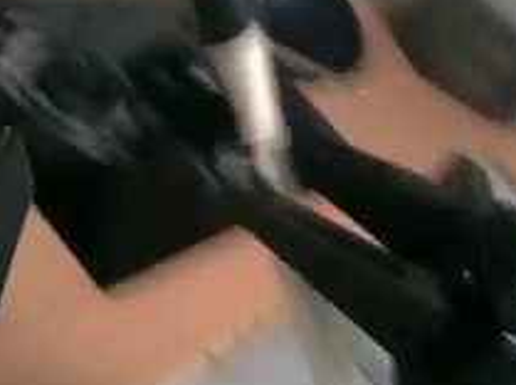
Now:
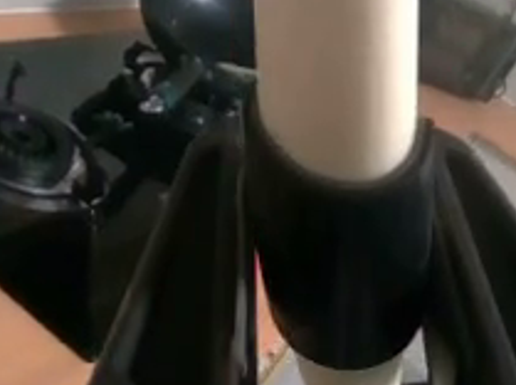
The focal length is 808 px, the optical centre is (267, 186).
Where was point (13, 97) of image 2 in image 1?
[77, 37]
